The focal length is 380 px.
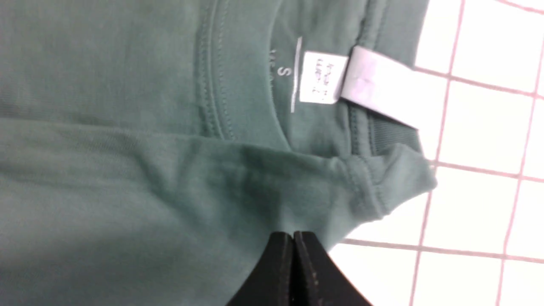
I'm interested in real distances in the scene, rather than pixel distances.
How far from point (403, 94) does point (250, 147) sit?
73 millimetres

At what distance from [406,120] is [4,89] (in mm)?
157

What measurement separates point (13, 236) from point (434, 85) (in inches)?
7.19

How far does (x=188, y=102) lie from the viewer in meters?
0.149

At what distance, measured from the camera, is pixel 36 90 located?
0.134 m

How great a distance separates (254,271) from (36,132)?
98mm

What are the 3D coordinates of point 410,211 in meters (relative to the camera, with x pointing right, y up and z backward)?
(0.061, -0.024, -0.182)

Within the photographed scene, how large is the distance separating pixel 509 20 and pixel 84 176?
0.207 metres

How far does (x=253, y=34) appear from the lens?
0.507ft

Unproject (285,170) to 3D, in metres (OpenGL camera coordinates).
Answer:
(0.002, -0.004, -0.152)

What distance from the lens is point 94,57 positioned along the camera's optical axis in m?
0.139

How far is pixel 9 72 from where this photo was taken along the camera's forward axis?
0.432ft

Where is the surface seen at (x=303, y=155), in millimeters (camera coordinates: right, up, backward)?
(9, 2, -153)

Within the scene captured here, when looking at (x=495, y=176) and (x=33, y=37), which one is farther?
(x=495, y=176)

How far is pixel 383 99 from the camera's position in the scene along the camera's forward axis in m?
0.168

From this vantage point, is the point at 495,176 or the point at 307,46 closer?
the point at 307,46

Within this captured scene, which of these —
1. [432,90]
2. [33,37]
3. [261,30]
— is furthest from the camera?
[432,90]

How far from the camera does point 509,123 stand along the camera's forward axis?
196 millimetres

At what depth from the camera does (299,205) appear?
15.3 centimetres

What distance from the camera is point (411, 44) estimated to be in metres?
0.176

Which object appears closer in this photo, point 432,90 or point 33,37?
point 33,37

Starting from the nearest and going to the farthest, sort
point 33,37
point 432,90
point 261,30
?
point 33,37 → point 261,30 → point 432,90
